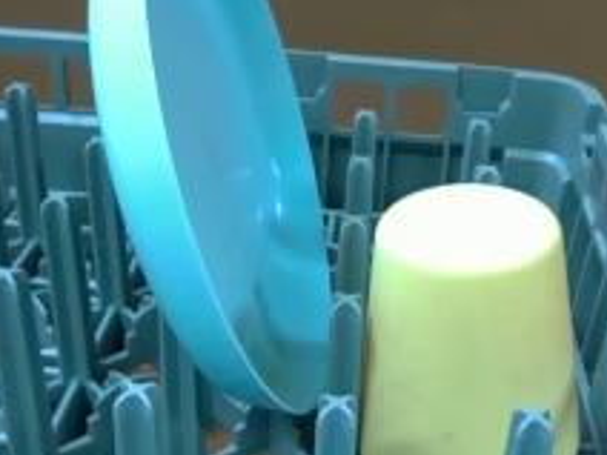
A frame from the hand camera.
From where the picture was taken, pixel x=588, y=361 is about 381 millimetres away.
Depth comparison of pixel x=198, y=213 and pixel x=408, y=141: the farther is pixel x=408, y=141.
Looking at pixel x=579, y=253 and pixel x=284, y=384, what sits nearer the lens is pixel x=284, y=384.
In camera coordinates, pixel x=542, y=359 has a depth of 273 millimetres.
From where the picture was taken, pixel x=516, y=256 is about 263 millimetres away.
